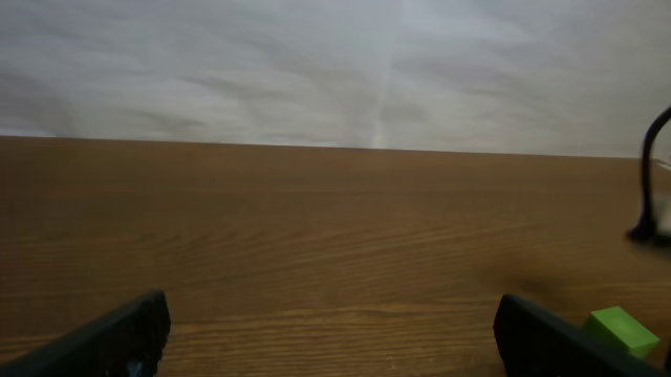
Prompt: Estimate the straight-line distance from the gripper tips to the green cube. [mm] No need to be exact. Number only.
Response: 230

